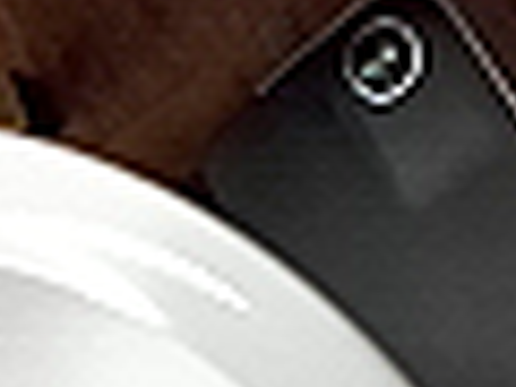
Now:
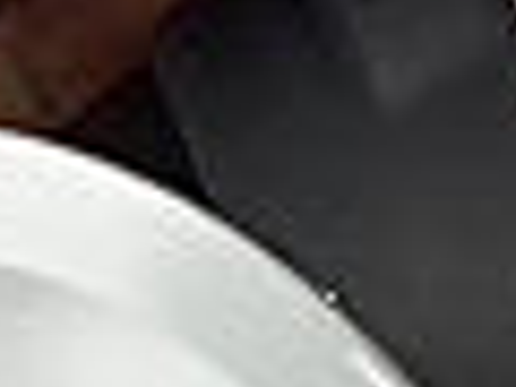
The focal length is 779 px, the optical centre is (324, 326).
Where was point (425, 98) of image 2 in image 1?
[442, 194]
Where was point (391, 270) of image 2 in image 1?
[426, 345]
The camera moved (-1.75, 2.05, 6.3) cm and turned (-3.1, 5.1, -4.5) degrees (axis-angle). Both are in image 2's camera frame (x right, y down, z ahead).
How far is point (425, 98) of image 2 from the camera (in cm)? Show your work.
Match in image 1: (442, 194)
Lens distortion: small
Corrected for the turn = (442, 194) rotated by (3.1, -5.1, 4.5) degrees = (384, 159)
Disparity in y = 159 − 98 = 61 px
Pixels from centre = 159 − 326 = -167 px
Depth = (focal length × move down − pixels from centre × move ahead) ÷ disparity = (779 × 2.05 − (-167) × 6.3) ÷ 61 = (1596.95 − (-1052.1)) ÷ 61 = 2649.05 ÷ 61 = 43.4 cm
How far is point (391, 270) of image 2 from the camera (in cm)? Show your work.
Match in image 1: (426, 345)
Lens distortion: small
Corrected for the turn = (426, 345) rotated by (3.1, -5.1, 4.5) degrees = (356, 308)
Disparity in y = 308 − 270 = 38 px
Pixels from centre = 308 − 326 = -18 px
Depth = (focal length × move down − pixels from centre × move ahead) ÷ disparity = (779 × 2.05 − (-18) × 6.3) ÷ 38 = (1596.95 − (-113.4)) ÷ 38 = 1710.35 ÷ 38 = 45.0 cm
